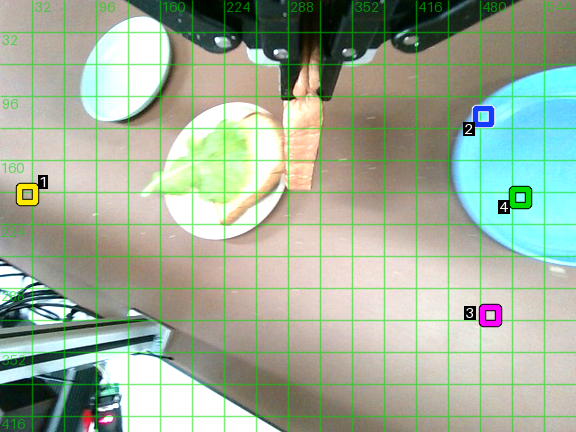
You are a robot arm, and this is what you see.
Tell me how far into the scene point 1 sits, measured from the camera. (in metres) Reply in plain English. From the viewpoint of this photo, point 1 is 0.703 meters away.
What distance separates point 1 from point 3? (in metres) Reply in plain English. Going straight from point 1 to point 3 covers 0.826 meters.
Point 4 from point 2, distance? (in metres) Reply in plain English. The distance from point 4 to point 2 is 0.095 meters.
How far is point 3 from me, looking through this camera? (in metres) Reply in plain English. Point 3 is at a depth of 0.357 meters.
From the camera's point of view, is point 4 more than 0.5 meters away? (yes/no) No.
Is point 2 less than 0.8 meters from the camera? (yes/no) Yes.
